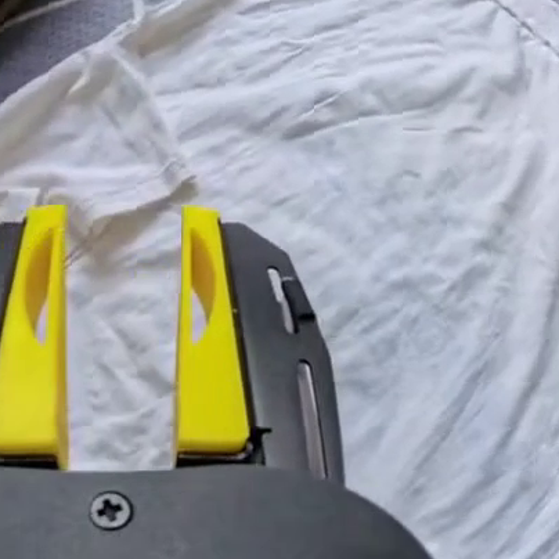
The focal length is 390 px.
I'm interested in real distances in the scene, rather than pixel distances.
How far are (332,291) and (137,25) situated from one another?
1.199ft

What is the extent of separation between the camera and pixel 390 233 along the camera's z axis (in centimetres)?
33.4

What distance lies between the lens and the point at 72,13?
373 mm

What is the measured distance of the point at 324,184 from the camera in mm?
340

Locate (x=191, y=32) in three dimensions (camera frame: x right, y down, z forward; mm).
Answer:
(-84, -278, 375)

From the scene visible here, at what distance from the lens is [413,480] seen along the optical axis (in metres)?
0.290

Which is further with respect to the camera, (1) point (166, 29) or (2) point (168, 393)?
(1) point (166, 29)

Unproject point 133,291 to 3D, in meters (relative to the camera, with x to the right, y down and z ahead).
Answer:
(-0.118, 0.012, 0.303)

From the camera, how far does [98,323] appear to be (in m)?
0.294

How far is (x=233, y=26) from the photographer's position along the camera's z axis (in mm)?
381

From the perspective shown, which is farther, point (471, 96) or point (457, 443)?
point (471, 96)

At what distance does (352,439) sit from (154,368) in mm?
163

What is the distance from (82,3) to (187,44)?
0.607ft

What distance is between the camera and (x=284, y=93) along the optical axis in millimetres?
360

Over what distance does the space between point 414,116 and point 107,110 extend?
12.34 inches

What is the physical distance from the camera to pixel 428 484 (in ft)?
0.950

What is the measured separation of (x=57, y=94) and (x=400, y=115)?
13.93 inches

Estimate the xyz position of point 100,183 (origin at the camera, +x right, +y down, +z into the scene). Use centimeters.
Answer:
(-15.8, -8.5, 31.3)

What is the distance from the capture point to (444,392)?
30.7 centimetres

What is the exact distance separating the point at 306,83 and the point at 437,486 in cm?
37.5
